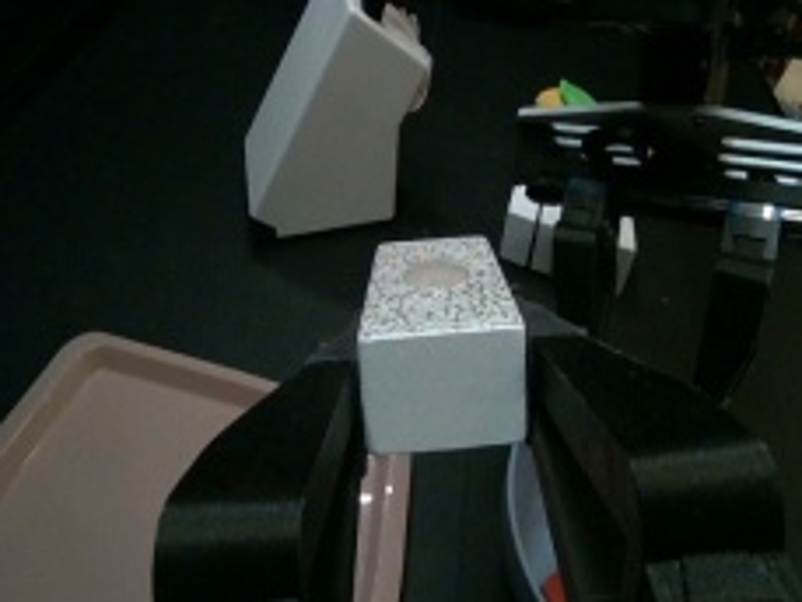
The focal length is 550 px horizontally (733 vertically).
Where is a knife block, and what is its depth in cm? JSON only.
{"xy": [323, 145], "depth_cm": 36.5}
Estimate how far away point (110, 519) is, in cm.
27.3
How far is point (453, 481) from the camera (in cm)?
30.0
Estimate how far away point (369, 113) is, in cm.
36.2
